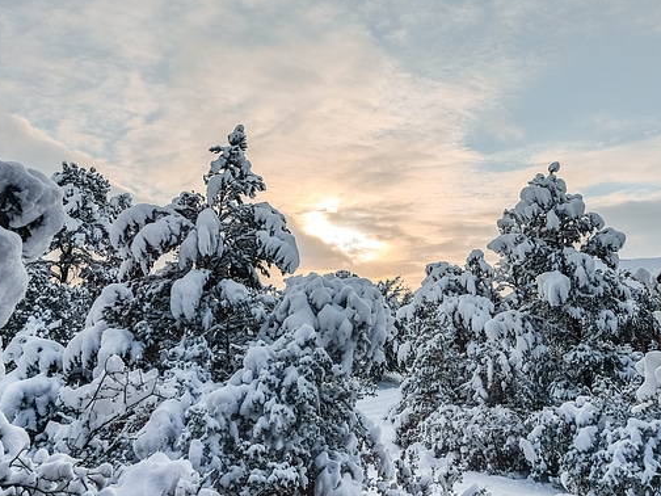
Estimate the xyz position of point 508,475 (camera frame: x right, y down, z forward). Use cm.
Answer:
(439, 553, 1403)

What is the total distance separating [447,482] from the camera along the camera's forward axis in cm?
947

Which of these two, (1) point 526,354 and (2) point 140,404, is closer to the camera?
(2) point 140,404

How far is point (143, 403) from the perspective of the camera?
788cm

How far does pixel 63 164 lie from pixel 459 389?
17930mm

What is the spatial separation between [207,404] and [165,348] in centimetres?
237

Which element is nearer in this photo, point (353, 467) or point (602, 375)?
point (353, 467)

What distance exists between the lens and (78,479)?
337cm

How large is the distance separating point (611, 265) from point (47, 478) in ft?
50.8

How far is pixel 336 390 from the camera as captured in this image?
7548 millimetres

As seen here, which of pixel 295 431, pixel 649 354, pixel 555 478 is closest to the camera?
pixel 649 354

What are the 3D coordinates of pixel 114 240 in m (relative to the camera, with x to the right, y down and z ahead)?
(-3.43, -0.14, 9.21)

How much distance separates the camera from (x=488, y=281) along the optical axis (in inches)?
661

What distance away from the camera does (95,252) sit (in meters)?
22.8

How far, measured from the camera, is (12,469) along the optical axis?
127 inches

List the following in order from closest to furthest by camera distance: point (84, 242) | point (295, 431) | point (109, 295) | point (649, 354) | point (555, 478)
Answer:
point (649, 354), point (295, 431), point (109, 295), point (555, 478), point (84, 242)

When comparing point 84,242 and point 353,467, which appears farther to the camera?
point 84,242

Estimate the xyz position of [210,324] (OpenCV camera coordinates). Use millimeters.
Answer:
(-1790, 1131, 8708)

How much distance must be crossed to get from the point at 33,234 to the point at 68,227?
18647 millimetres

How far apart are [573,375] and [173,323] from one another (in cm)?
1078

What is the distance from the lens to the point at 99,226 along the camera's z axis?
22745mm

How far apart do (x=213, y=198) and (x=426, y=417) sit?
9.65m

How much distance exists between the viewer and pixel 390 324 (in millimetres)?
8388
